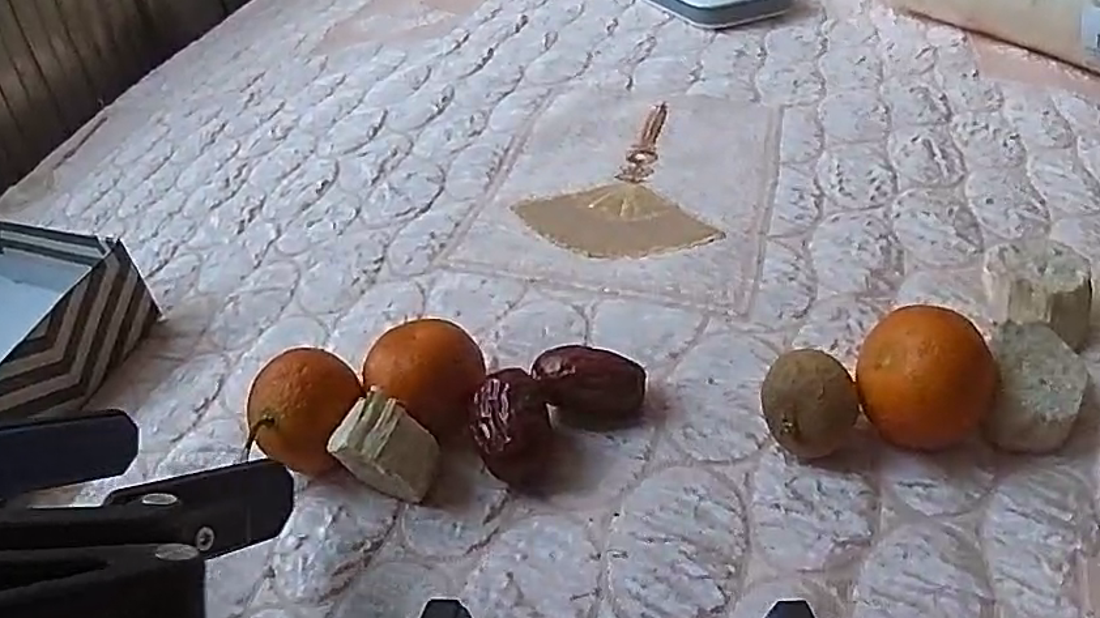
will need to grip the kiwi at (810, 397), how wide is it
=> 24 mm
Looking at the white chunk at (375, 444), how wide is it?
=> 26 mm
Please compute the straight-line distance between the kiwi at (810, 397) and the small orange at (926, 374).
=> 28 mm
